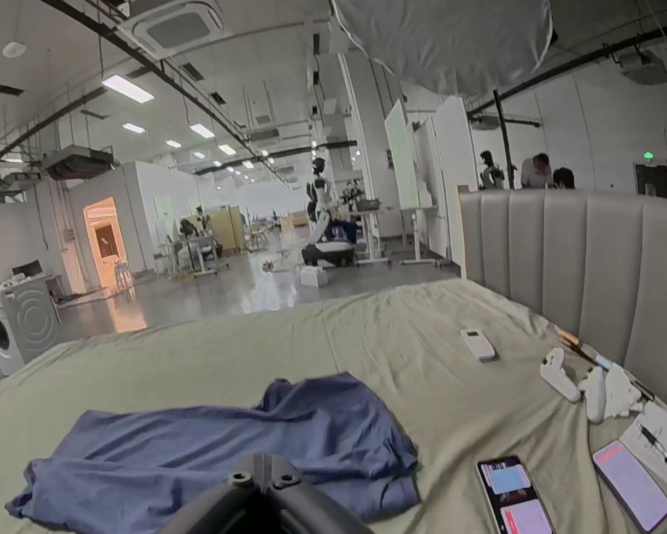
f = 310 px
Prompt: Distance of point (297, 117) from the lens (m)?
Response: Point (297, 117) sits about 7.497 meters away.

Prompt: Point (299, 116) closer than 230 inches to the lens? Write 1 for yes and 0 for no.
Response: 0

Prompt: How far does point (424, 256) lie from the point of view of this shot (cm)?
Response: Depth: 439.9 centimeters.

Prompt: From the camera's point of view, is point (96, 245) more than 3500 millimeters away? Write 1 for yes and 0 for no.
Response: 1

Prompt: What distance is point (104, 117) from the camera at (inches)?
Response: I'd estimate 226.1 inches.

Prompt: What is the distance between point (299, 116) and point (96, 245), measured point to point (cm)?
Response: 601.1 centimeters

